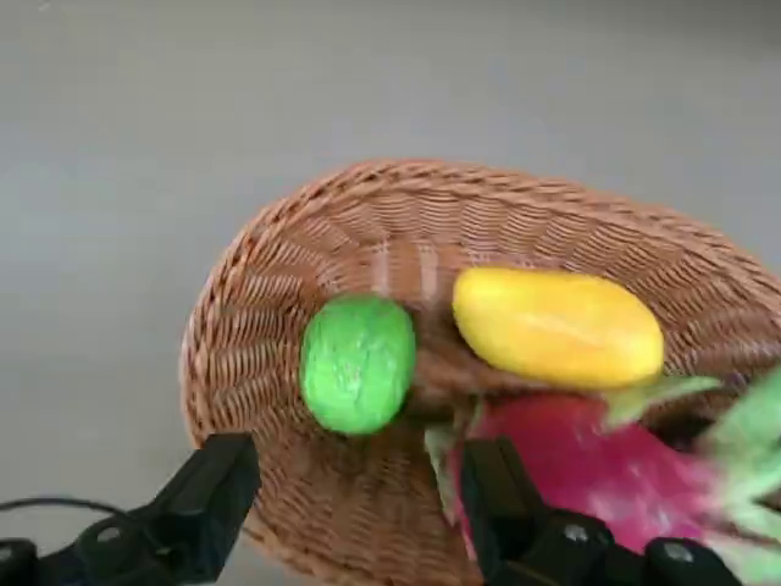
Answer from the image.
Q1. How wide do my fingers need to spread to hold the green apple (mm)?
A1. Roughly 60 millimeters.

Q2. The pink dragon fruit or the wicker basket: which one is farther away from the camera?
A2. I'd go with the wicker basket.

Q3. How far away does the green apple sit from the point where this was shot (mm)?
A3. Looks like 238 millimeters.

